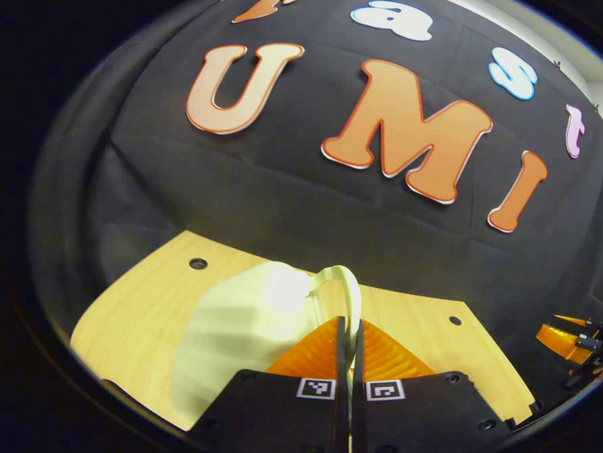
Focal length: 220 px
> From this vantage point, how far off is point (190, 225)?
The photo places point (190, 225) at a depth of 0.756 m.
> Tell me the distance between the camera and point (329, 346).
Point (329, 346) is at a depth of 0.103 m.
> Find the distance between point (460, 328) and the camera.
The distance between the lens and point (460, 328) is 0.521 m.
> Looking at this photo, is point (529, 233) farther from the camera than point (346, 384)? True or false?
true
